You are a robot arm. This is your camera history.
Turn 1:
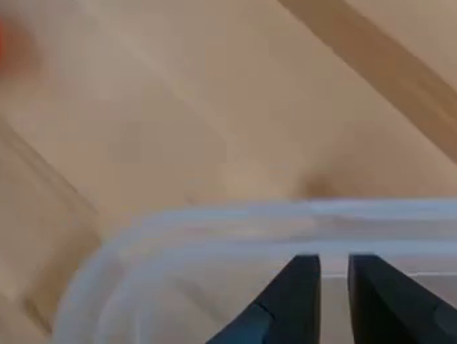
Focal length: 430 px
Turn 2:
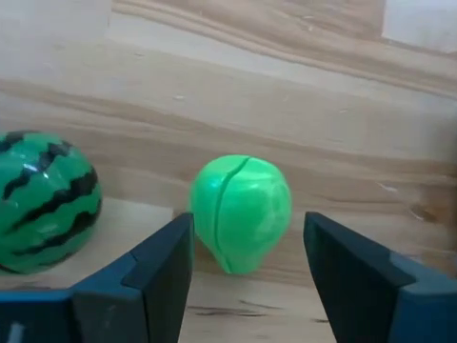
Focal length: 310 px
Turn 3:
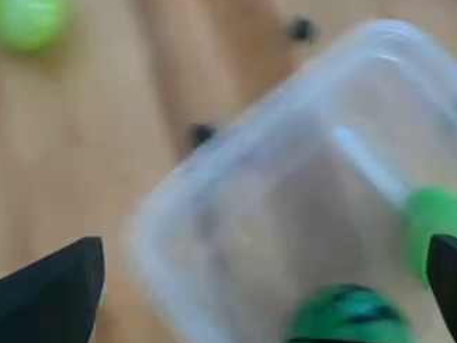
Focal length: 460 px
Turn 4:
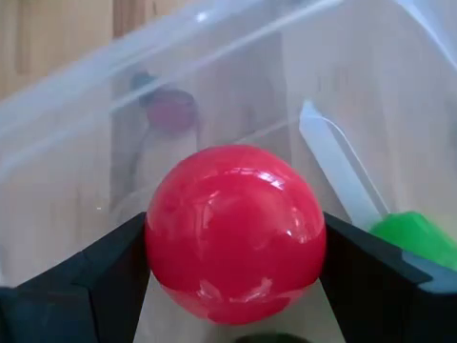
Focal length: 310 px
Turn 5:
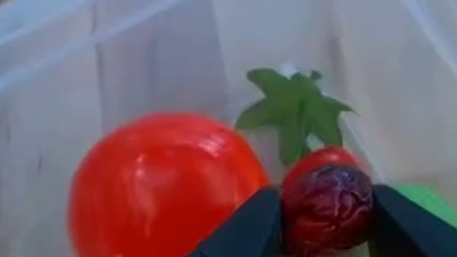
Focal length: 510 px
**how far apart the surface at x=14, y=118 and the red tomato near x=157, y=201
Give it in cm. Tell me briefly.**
Approximately 8 centimetres.

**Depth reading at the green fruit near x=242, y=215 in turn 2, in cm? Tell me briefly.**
About 13 centimetres.

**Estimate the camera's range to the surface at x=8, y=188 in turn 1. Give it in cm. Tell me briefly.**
Estimated at 16 centimetres.

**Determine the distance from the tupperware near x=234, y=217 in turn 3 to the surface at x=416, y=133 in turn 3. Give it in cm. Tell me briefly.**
12 centimetres

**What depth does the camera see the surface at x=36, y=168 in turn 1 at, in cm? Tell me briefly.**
I'd say 16 centimetres.

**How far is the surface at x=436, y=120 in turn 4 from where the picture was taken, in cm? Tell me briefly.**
I'd estimate 15 centimetres.

